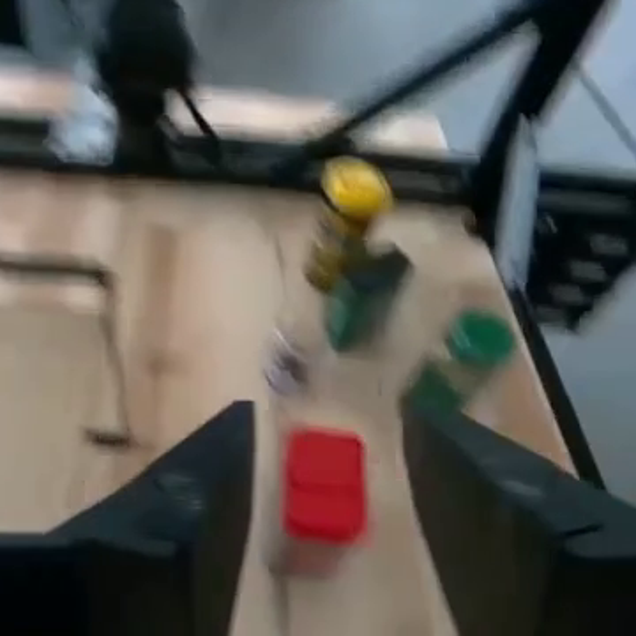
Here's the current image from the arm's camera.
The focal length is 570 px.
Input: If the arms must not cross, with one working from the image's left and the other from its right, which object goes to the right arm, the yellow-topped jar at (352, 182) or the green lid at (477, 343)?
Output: the green lid
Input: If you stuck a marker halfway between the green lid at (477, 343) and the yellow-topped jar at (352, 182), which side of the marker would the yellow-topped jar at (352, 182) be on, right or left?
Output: left
